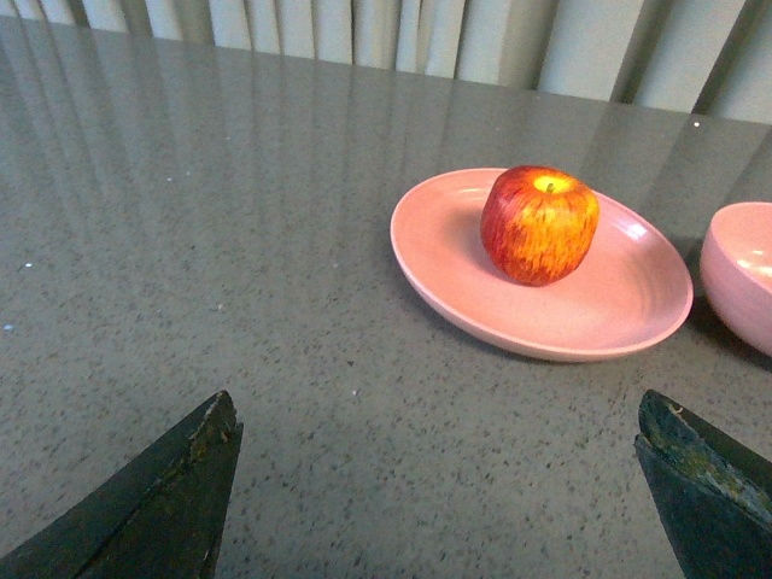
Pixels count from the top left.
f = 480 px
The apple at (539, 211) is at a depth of twenty-eight centimetres.
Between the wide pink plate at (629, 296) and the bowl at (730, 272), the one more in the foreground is the bowl.
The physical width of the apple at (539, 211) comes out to seven centimetres.
